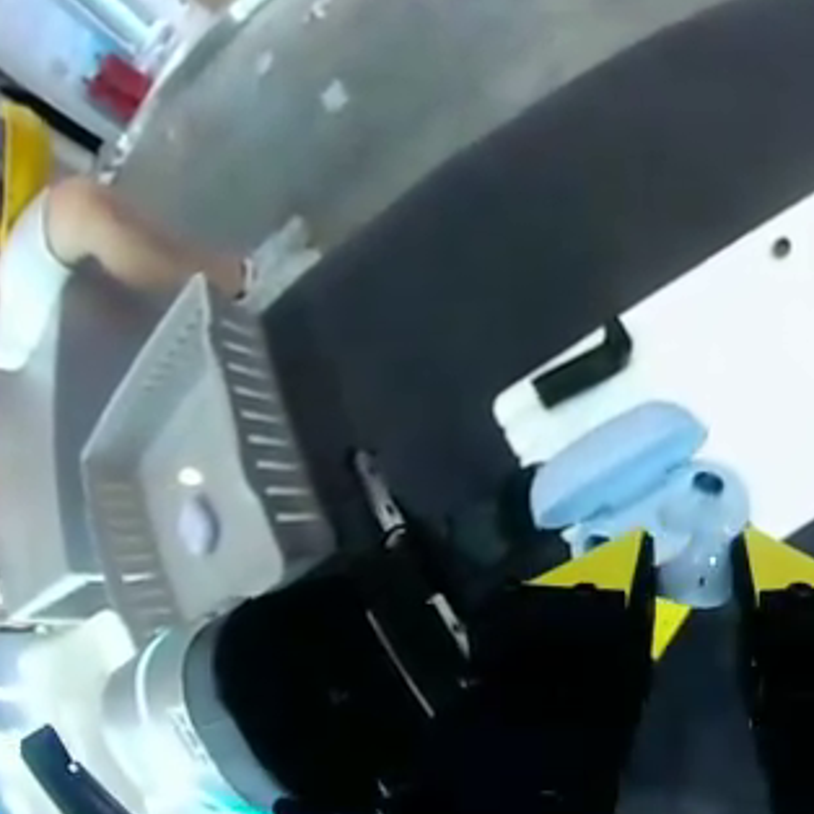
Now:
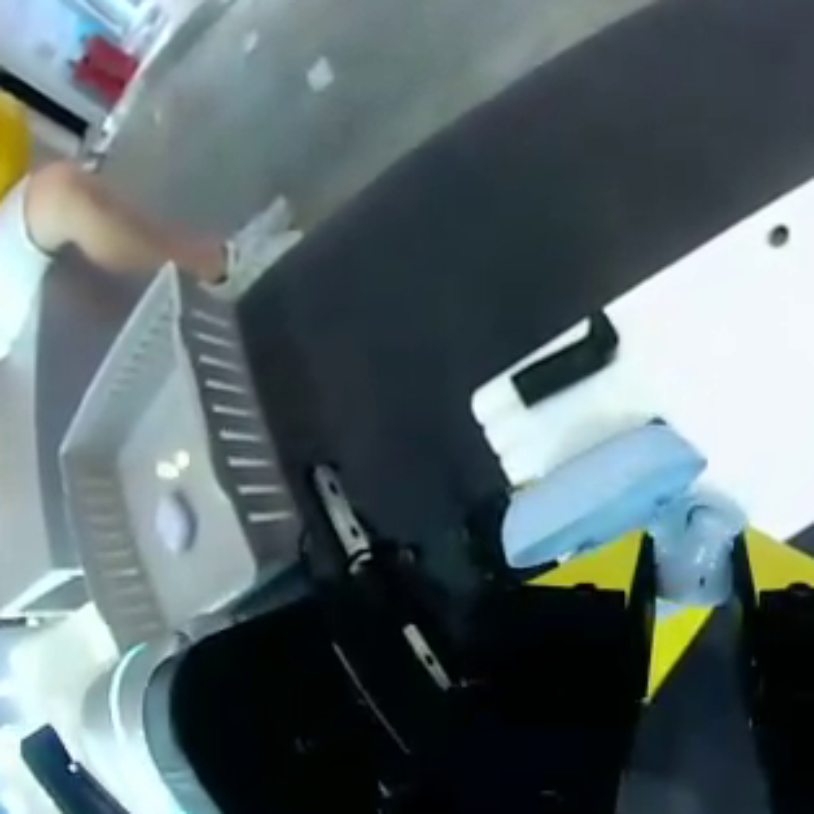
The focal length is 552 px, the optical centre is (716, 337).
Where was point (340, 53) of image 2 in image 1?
[354, 75]
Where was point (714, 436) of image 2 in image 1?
[726, 431]
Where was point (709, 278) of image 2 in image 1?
[716, 288]
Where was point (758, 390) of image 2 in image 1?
[763, 392]
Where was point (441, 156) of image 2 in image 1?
[463, 176]
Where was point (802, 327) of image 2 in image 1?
[803, 334]
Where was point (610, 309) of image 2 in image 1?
[624, 317]
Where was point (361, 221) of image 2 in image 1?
[386, 237]
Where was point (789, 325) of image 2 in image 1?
[792, 331]
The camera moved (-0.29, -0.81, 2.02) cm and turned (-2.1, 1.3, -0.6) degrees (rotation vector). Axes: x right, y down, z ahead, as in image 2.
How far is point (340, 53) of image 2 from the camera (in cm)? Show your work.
In image 1: (354, 75)
Lens distortion: too large to triangulate
Depth ≈ 123.8 cm
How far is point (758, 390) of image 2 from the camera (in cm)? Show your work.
In image 1: (763, 392)
Lens distortion: small
Without the rotation = (763, 392) rotated by (2.1, -1.3, 0.6) degrees = (750, 372)
Disparity in y = 372 - 390 = -18 px
Pixels from centre = 372 - 337 = 35 px
Depth = (focal length · move down - pixels from centre · move ahead) / disparity = (552 · (-0.81) - 35 · 2.02) / (-18) = (-447.12 - 70.7) / (-18) = -517.82 / (-18) = 28.8 cm
